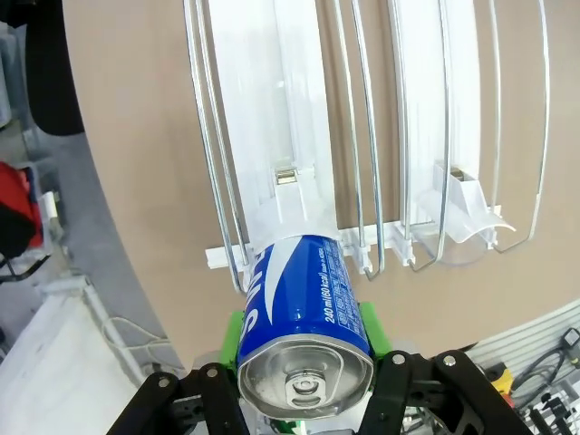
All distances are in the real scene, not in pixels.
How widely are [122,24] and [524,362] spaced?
898 millimetres

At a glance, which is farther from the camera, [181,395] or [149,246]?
[149,246]

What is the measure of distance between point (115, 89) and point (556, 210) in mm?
401

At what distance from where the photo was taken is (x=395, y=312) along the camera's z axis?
0.954 ft

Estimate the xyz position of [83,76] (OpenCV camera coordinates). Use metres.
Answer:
(-0.148, -0.110, 0.175)

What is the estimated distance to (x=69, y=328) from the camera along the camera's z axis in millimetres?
1124

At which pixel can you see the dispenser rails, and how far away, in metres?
(282, 109), 0.196 metres

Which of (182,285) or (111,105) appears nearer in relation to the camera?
(111,105)

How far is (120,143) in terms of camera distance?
0.201 metres

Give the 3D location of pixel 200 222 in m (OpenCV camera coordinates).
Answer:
(-0.070, -0.009, 0.234)

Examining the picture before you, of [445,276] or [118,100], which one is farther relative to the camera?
[445,276]

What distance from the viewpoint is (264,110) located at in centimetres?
19.6

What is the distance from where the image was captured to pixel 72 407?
973 millimetres

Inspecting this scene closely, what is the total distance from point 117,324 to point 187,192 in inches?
58.19

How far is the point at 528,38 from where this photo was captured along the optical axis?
182 millimetres

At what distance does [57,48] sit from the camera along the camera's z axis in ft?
1.745

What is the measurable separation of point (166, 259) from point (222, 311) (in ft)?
0.218

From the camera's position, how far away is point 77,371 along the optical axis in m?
1.091
